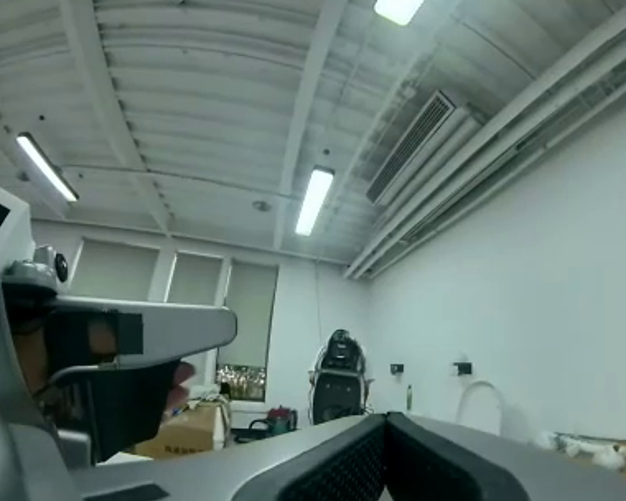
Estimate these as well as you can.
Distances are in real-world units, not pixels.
The Euclidean distance from the spot at pixel (x=569, y=257) to the spot at pixel (x=233, y=284) measures three hundred ninety-one centimetres.
Going straight from the spot at pixel (x=448, y=378) to the spot at pixel (x=409, y=243) covers one hundred sixty-three centimetres.
Looking through the camera, the spot at pixel (x=183, y=216) is about three hundred forty-six centimetres away.
In this photo, of the spot at pixel (x=569, y=257) and the spot at pixel (x=409, y=243), the more distant one is the spot at pixel (x=409, y=243).
Between the spot at pixel (x=233, y=284) and the spot at pixel (x=448, y=378), the lens is nearest to the spot at pixel (x=448, y=378).
The spot at pixel (x=611, y=292) and the spot at pixel (x=567, y=183) differ in depth, and the closer of them is the spot at pixel (x=611, y=292).
